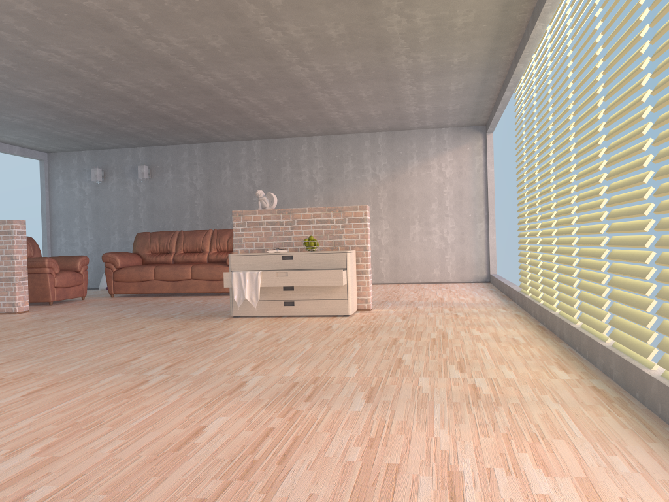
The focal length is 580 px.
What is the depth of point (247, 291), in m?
5.272
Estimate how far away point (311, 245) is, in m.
5.601
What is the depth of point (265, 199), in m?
5.986
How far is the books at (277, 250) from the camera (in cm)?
565.0
